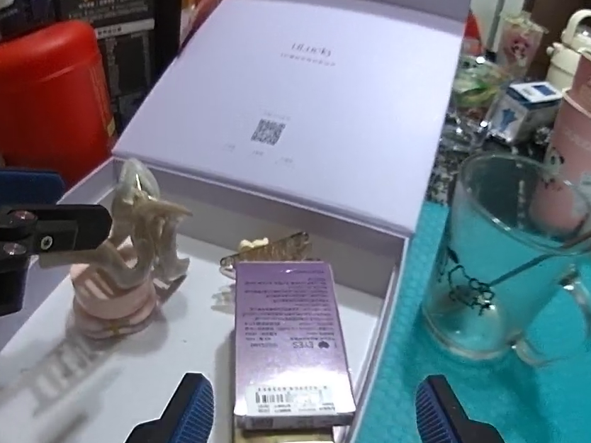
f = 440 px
the purple carton measured width:
1.9 in
range to the purple carton:
7.0 in
